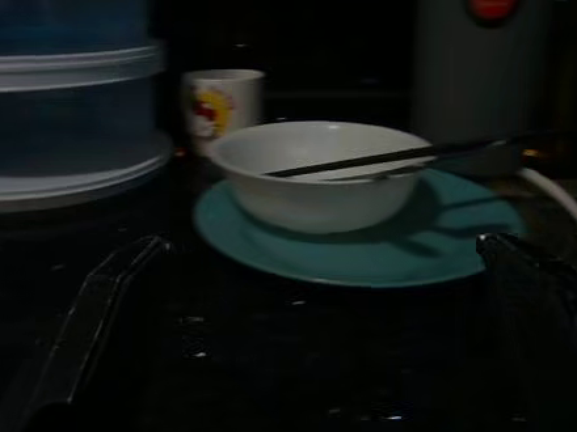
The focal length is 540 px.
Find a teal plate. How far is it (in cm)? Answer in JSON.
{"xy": [425, 245], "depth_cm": 34.5}
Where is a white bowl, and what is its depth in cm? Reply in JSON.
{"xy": [308, 203], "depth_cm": 32.4}
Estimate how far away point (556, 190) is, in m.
0.43
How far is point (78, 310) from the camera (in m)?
0.08
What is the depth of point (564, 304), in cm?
7.8
